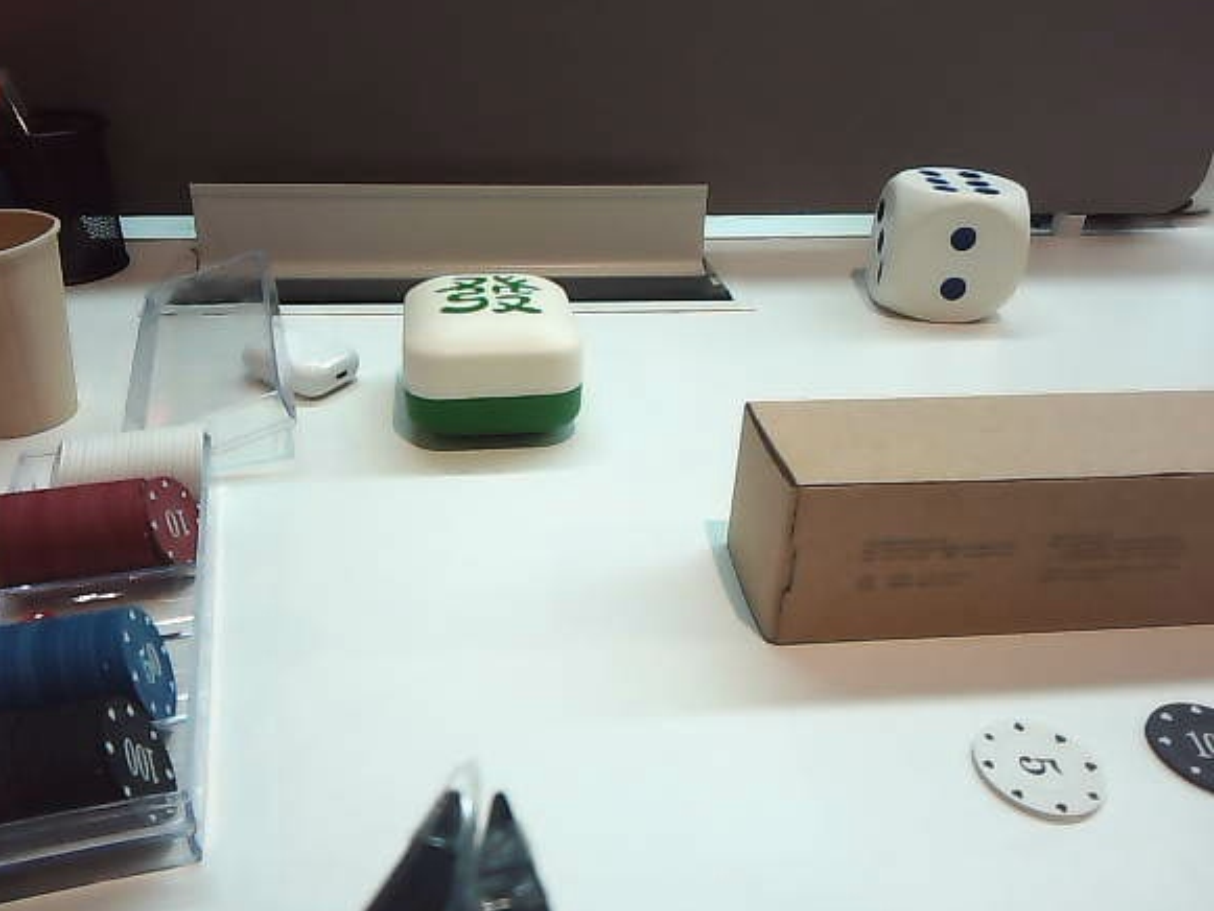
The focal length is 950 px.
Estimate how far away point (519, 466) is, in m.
0.446
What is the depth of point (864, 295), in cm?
65.4
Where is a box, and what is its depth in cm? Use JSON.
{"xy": [985, 510], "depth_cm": 32.6}
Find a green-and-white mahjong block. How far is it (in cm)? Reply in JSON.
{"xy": [492, 352], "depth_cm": 43.4}
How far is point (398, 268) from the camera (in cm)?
68.4
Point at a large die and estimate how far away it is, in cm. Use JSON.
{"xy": [949, 241], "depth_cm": 59.0}
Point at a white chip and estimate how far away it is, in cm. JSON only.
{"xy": [1039, 767], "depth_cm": 29.5}
